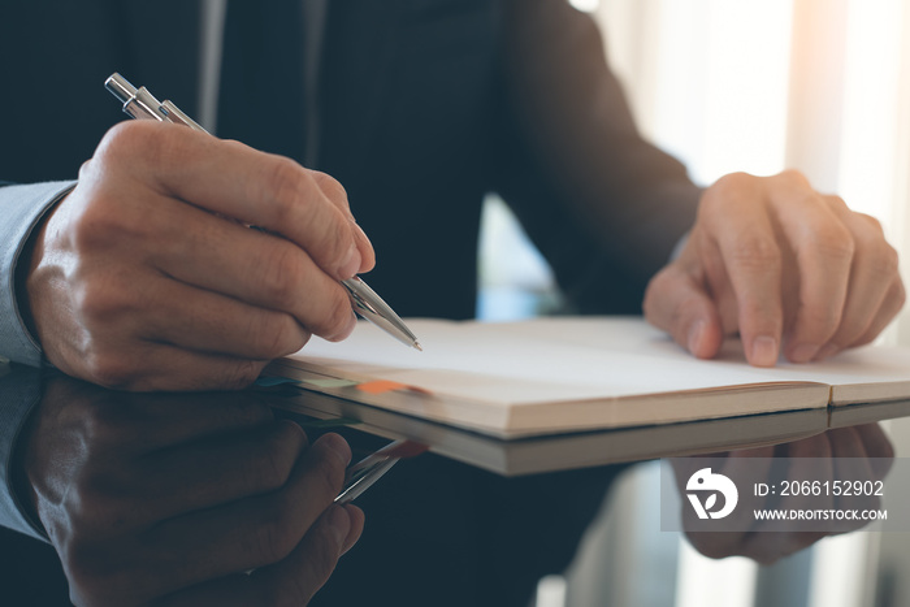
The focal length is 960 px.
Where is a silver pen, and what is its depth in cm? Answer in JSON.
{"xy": [354, 286], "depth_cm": 30.7}
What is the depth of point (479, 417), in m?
0.250
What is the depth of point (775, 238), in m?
0.387
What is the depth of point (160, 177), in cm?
28.0
